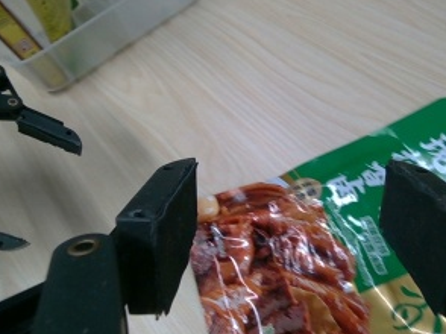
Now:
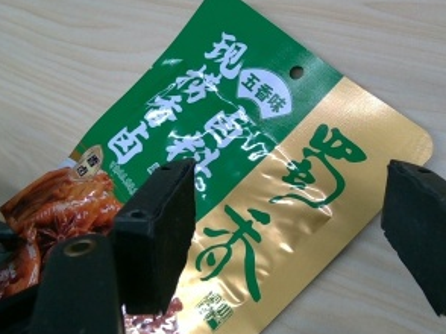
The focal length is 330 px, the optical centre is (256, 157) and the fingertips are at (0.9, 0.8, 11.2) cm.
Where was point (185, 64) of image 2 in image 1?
[401, 144]
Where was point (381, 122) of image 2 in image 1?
out of view
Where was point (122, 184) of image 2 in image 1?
[335, 221]
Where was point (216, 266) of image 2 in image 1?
[407, 321]
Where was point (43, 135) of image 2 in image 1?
[257, 149]
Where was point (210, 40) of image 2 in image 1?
[428, 134]
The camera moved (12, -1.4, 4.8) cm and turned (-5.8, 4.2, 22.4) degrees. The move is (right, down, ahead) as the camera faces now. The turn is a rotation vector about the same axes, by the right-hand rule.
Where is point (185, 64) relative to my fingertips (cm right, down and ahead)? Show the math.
In image 1: (401, 144)
Lens distortion: small
With the camera's turn undone = (401, 144) rotated by (5.8, -4.2, -22.4) degrees = (354, 63)
Shift in x = 354 − 185 = 169 px
Pixels from centre = 354 − 256 = 98 px
Depth = (focal length × move right − pixels from centre × move ahead) / shift = (330 × 12 − 98 × 4.8) / 169 = (3960 − 470.4) / 169 = 3489.6 / 169 = 20.6 cm
Right of the camera = (x − centre x) × depth / focal length = (185 − 256) × 20.6 / 330 = -4.4 cm
Down from the camera = (y − centre y) × depth / focal length = (64 − 157) × 20.6 / 330 = -5.8 cm
Offset = (right, down, depth) − fingertips = (-4.4, -5.8, 20.6) − (0.9, 0.8, 11.2) = (-5.3, -6.6, 9.4) cm
Between the fingers? no
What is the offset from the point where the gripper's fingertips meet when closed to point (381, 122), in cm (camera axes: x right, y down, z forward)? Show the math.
In image 1: out of view, so can't triangulate
Estimated depth ≈ 16.1 cm
Right of the camera = (x − centre x) × depth / focal length = (381 − 256) × 16.1 / 330 = 6.1 cm
Down from the camera = (y − centre y) × depth / focal length = (122 − 157) × 16.1 / 330 = -1.7 cm
Offset = (right, down, depth) − fingertips = (6.1, -1.7, 16.1) − (0.9, 0.8, 11.2) = (5.2, -2.5, 4.9) cm
Between the fingers? no
